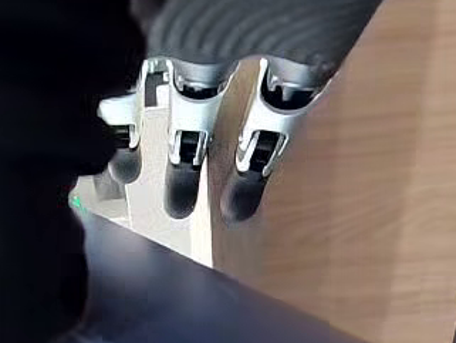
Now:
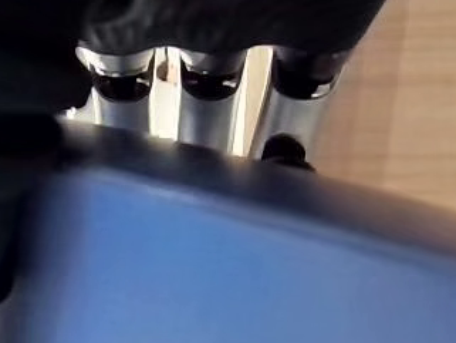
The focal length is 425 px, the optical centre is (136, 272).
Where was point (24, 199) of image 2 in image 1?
on the gripper
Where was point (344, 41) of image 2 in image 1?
on the gripper
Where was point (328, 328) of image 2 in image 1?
out of view
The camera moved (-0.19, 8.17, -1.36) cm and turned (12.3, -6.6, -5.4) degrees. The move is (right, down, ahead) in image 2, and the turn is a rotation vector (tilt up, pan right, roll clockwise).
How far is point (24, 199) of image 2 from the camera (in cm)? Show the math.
Match in image 1: it moves with the camera, so can't triangulate
Depth by eye ≈ 7.1 cm
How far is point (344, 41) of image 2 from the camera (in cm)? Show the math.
Match in image 1: it moves with the camera, so can't triangulate
Depth by eye ≈ 8.5 cm
